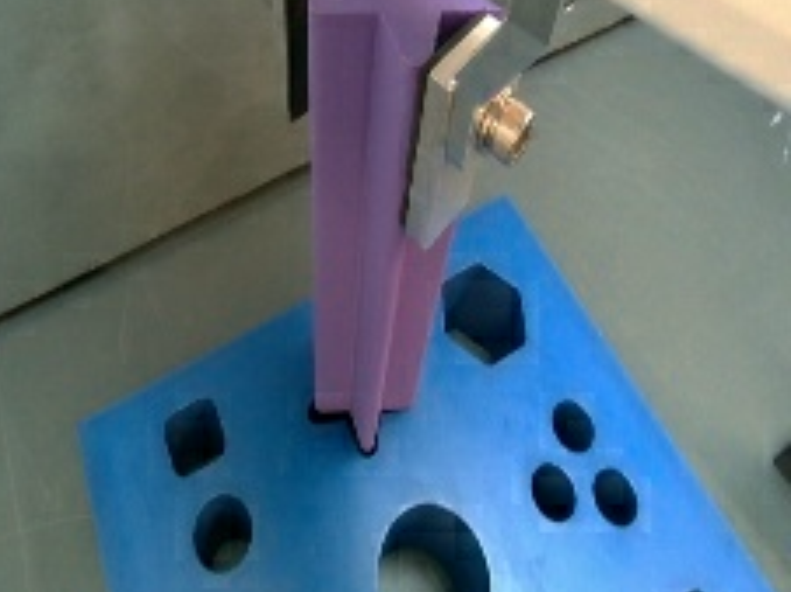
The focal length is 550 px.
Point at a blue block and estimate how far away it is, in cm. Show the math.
Position in the image: (586, 520)
Edge pixels: (85, 451), (673, 451)
Span in pixels = 673 - 85 = 588 px
True span ≈ 25.0 cm
Depth = focal length · true span / span in pixels = 550 · 25.0 / 588 = 23.4 cm
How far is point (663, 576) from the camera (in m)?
0.213
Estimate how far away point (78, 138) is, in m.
0.304
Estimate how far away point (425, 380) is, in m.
0.247
